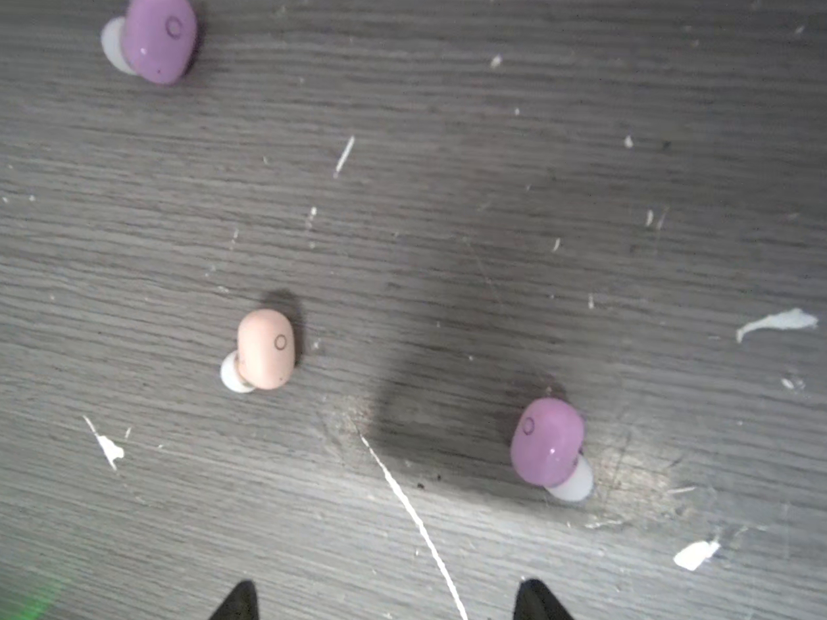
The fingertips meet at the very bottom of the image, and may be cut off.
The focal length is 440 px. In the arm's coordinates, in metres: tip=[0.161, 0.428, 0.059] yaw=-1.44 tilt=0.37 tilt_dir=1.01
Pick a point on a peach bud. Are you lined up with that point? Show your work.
Peach bud: pixel (266, 348)
Spot straight below the gripper: (427, 492)
Error right in the picture ~ -0.043 m
Error up in the picture ~ 0.043 m
Picture right, in the arm's axes = (cos(yaw), sin(yaw)) = (cos(-1.44), sin(-1.44)) = (0.130, -0.991)
Picture up, in the arm's axes = (-sin(yaw), cos(yaw)) = (0.991, 0.130)
Move = error right * picture right + error up * picture up = -0.043 * (0.130, -0.991) + 0.043 * (0.991, 0.130) = (0.037, 0.048) m
Target = tip + move = (0.161, 0.428) + (0.037, 0.048) = (0.198, 0.476) m
Distance to move = sqrt(0.037**2 + 0.048**2) = 0.061 m
Lined up (within 0.02 m)? 0.061 >= 0.02, so no
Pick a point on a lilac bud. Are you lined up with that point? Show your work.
Lilac bud: pixel (160, 31)
Spot straight below the gripper: (427, 492)
Error right in the picture ~ -0.066 m
Error up in the picture ~ 0.118 m
Picture right, in the arm's axes = (cos(yaw), sin(yaw)) = (cos(-1.44), sin(-1.44)) = (0.130, -0.991)
Picture up, in the arm's axes = (-sin(yaw), cos(yaw)) = (0.991, 0.130)
Move = error right * picture right + error up * picture up = -0.066 * (0.130, -0.991) + 0.118 * (0.991, 0.130) = (0.108, 0.081) m
Target = tip + move = (0.161, 0.428) + (0.108, 0.081) = (0.269, 0.509) m
Distance to move = sqrt(0.108**2 + 0.081**2) = 0.135 m
Lined up (within 0.02 m)? 0.135 >= 0.02, so no
